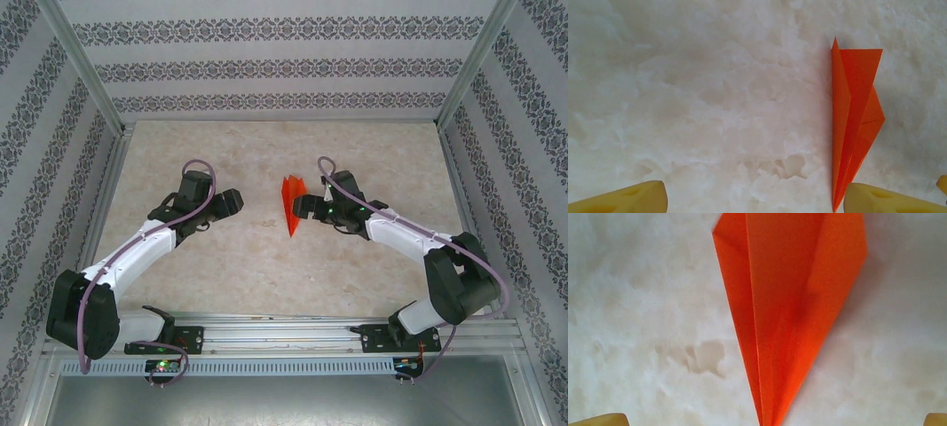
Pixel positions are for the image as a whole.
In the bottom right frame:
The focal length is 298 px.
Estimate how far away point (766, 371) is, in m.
0.182
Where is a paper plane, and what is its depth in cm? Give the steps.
Pixel: (794, 268)
Edges: (727, 292), (855, 278)
Size in the image = √((855 − 727)² + (292 − 278)²) = 129 px
Physical size ≈ 7.6 cm
Distance = focal length × physical size / size in the image = 298 × 7.6 / 129 = 17.6 cm
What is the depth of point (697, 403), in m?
0.229
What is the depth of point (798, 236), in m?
0.175
